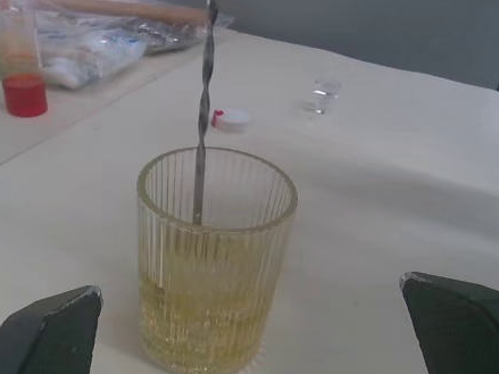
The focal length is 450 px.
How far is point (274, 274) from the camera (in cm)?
20.1
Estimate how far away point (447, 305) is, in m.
0.081
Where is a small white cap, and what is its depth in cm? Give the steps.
Pixel: (230, 119)
Endpoints: (213, 118), (248, 122)
Span in the image = √((248 - 213)² + (122 - 118)²) = 35 px
True span ≈ 3.3 cm
Depth = focal length · true span / span in the image = 450 · 3.3 / 35 = 42.4 cm
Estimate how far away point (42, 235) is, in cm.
28.4
